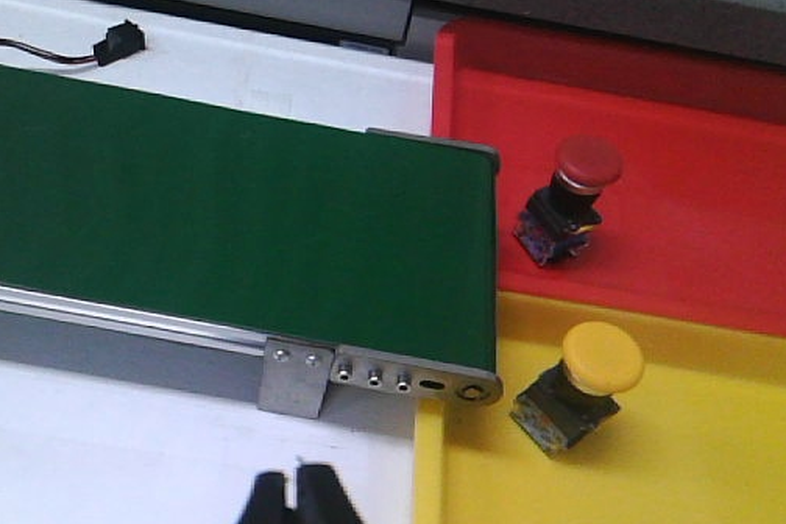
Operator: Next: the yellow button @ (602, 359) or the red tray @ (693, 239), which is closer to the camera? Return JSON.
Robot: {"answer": "yellow button"}
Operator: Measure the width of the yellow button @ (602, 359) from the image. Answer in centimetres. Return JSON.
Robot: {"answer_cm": 3.7}
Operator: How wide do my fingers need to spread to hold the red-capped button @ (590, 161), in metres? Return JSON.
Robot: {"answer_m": 0.035}
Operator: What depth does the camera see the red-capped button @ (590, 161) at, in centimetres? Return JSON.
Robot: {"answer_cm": 43.4}
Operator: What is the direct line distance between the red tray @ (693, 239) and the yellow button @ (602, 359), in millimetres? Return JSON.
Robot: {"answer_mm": 209}
